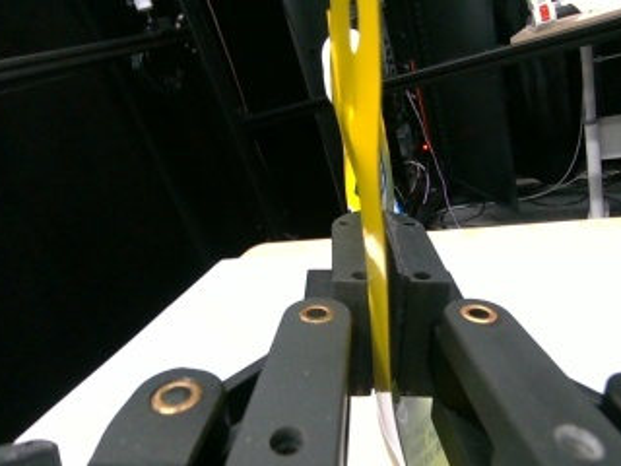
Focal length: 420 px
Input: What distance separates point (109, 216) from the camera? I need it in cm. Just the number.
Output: 114.2
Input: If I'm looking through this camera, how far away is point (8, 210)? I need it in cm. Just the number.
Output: 95.4
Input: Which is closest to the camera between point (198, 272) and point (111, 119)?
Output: point (111, 119)
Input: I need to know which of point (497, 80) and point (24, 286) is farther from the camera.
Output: point (497, 80)
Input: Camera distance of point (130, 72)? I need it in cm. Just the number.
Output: 122.4
